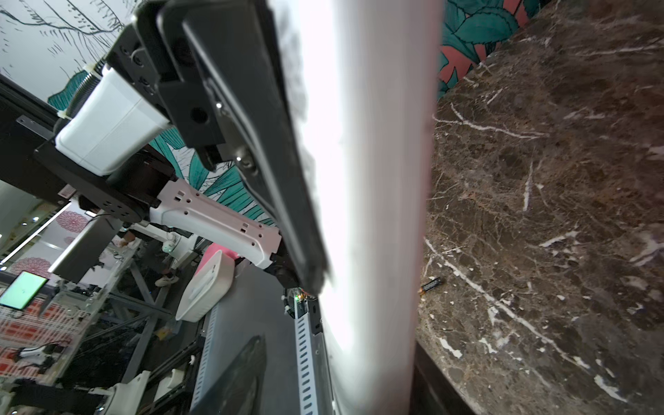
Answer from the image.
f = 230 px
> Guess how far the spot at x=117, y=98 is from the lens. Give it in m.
0.189
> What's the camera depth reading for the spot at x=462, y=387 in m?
0.277
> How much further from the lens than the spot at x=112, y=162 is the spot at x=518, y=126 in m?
0.150
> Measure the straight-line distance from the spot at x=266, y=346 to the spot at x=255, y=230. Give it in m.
0.280
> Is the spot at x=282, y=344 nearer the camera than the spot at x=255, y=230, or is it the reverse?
spot at x=255, y=230
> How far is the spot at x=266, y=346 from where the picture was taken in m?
0.528
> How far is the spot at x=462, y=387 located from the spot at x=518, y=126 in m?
0.401
